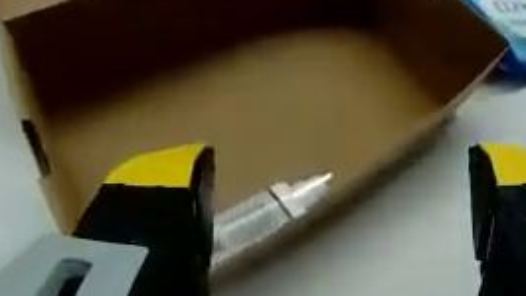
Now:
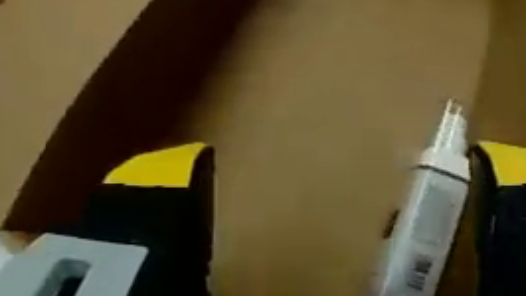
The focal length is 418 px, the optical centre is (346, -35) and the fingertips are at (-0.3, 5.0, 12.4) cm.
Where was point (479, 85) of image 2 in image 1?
[362, 177]
